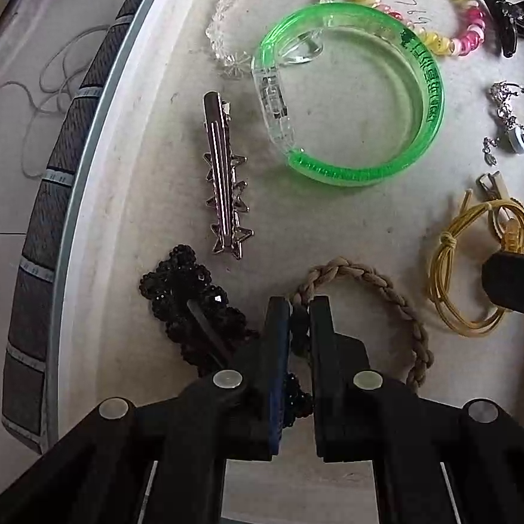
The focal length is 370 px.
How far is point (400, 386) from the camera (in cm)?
7.7
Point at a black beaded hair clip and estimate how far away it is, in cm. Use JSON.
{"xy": [183, 300], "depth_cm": 13.1}
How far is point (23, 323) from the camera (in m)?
0.130
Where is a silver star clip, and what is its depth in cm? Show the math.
Position in the image: (225, 175)
Endpoints: (218, 93), (234, 257)
Apparent size = sqrt((234 - 218)^2 + (257 - 93)^2) = 165 px
Real size ≈ 6.2 cm
Depth = focal length * real size / apparent size = 370 * 6.2 / 165 = 13.9 cm
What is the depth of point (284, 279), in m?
0.136
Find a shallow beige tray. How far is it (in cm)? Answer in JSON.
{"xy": [154, 138], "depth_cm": 14.5}
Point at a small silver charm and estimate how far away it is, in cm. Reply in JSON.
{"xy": [505, 120], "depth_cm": 14.6}
